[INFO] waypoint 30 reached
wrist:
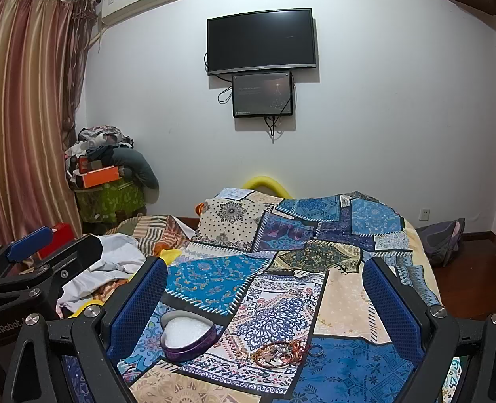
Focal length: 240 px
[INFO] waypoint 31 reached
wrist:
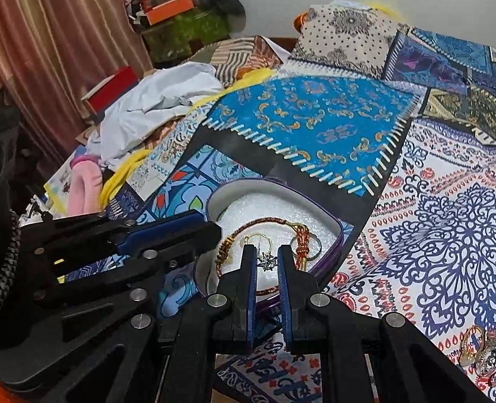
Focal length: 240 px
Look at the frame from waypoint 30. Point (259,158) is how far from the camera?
roughly 170 cm

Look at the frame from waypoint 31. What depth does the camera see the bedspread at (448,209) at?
roughly 15 cm

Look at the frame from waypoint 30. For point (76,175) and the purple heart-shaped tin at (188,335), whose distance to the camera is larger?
point (76,175)

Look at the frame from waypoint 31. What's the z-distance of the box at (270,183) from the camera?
roughly 19 cm

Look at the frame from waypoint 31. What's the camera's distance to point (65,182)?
roughly 68 cm

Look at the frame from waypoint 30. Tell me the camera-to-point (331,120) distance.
roughly 150 cm

